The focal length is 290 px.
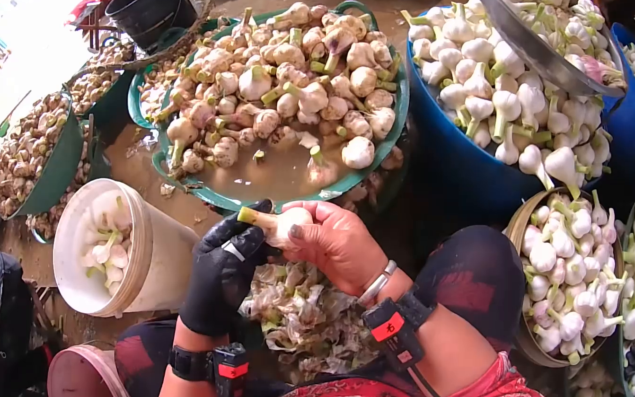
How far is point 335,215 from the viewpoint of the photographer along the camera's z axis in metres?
0.321

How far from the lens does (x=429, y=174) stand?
71.1cm

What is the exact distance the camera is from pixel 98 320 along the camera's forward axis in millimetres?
795

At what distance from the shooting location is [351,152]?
0.448m

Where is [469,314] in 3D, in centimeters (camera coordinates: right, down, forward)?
(17.3, 12.5, 27.4)

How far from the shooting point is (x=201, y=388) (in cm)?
24.3

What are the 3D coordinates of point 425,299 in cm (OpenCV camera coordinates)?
(11.1, 9.8, 26.5)

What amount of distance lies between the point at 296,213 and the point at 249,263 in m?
0.080

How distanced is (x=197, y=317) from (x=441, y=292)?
0.277 m

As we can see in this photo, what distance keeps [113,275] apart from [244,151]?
1.600 feet

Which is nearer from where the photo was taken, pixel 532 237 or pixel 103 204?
pixel 532 237

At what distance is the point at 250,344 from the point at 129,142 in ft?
3.186

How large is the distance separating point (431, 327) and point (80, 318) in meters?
1.225

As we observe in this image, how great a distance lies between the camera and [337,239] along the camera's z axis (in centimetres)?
28.0

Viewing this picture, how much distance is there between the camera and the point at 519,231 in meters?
0.382

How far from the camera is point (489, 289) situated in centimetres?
27.4

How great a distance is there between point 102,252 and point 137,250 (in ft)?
0.658

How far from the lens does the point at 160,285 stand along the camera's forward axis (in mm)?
568

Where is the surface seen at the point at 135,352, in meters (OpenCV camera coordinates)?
(-0.262, 0.223, 0.318)
